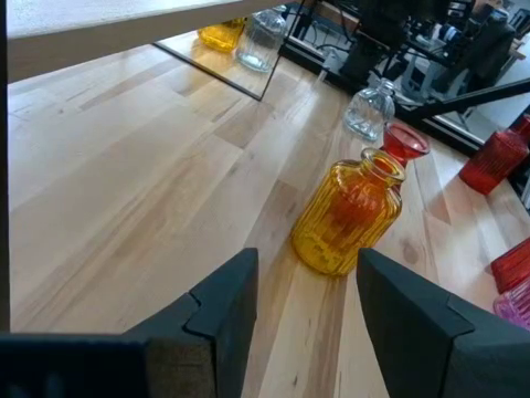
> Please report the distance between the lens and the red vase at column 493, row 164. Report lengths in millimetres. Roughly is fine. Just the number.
553
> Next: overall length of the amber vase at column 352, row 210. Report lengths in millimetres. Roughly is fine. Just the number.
100
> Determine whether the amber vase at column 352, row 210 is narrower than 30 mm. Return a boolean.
false
